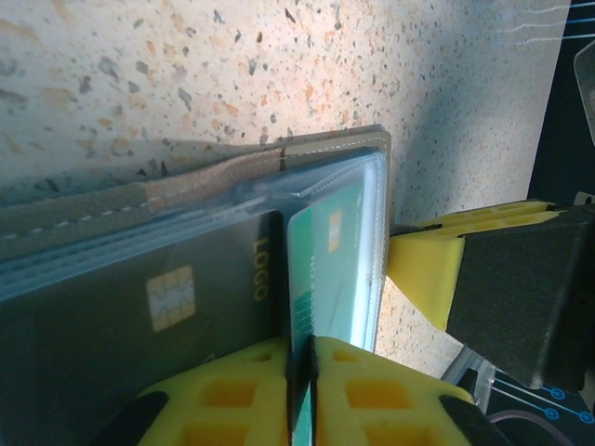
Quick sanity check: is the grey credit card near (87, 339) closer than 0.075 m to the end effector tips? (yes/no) yes
